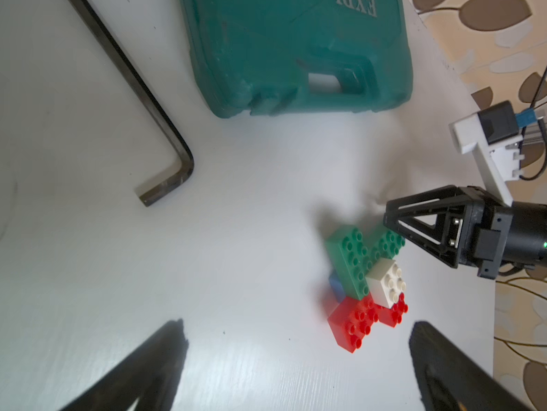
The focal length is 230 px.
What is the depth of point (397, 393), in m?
0.326
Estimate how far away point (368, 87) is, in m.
0.246
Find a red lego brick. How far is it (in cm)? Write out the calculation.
Position in the image: (351, 320)
Endpoints: (336, 308), (370, 330)
Apparent span = √((370 - 336)² + (330 - 308)²) = 40 px
Actual span ≈ 3.9 cm
Depth = focal length · actual span / apparent span = 230 · 3.9 / 40 = 22.4 cm
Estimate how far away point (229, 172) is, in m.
0.194
